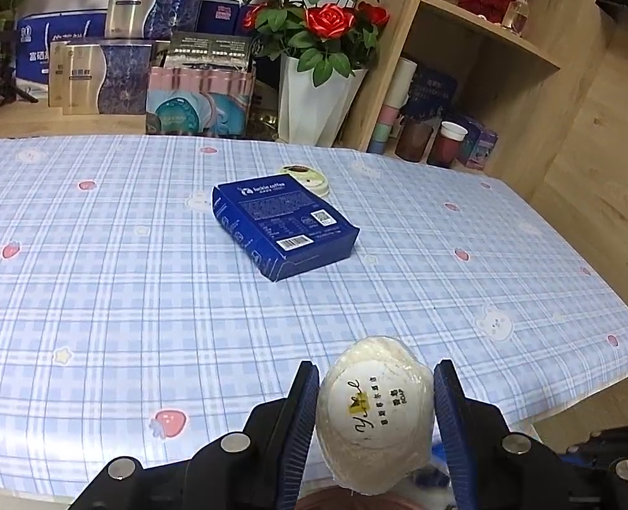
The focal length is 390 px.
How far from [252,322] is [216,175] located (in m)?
0.294

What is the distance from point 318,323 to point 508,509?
33.7cm

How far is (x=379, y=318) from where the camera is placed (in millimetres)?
414

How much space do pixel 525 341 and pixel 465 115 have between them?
0.811m

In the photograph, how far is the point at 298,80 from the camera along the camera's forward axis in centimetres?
69.4

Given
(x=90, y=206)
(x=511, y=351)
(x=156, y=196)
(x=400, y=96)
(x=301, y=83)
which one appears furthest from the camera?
(x=400, y=96)

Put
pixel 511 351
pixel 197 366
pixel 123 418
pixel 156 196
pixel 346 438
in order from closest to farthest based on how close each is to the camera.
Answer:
1. pixel 346 438
2. pixel 123 418
3. pixel 197 366
4. pixel 511 351
5. pixel 156 196

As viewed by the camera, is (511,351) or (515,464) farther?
(511,351)

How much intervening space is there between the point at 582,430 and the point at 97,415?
1024 millimetres

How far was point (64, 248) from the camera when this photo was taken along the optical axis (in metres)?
0.383

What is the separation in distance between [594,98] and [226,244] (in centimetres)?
93.9

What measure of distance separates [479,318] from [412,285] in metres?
0.095

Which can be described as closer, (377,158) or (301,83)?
(301,83)

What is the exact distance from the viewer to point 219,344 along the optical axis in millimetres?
341

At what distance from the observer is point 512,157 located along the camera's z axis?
2.953 feet

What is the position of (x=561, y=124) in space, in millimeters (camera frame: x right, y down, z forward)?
(623, -348, 817)

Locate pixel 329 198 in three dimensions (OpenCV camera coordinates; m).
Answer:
(0.024, -0.088, 0.600)

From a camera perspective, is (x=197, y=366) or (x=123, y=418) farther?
(x=197, y=366)

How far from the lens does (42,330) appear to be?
29.5cm

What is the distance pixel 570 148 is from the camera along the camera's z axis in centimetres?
83.3

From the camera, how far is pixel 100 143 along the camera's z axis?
591 mm

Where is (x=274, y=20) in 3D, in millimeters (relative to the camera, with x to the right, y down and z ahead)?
(-80, -398, 577)

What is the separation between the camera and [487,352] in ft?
1.326
